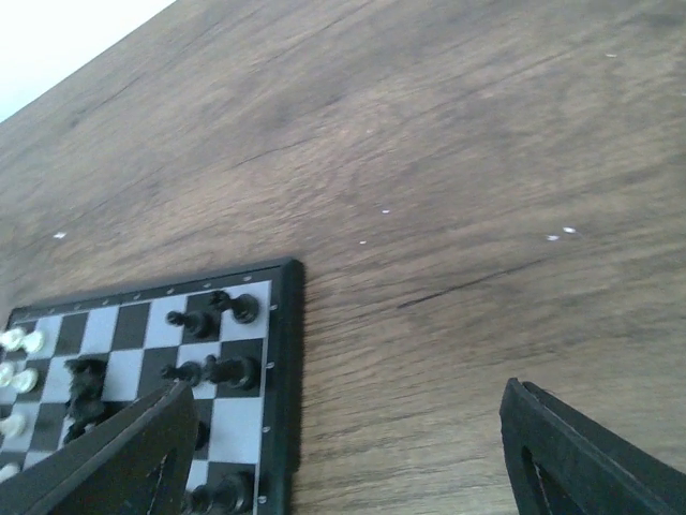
Find the real distance, not the image one, between the point at [441, 119] and the point at [291, 29]. Answer: Approximately 173 mm
How far into the scene is the point at [441, 119], counting from the camera? Answer: Approximately 248 mm
Checking: how far is the point at [652, 161] from the point at [420, 55]? Answer: Approximately 150 mm
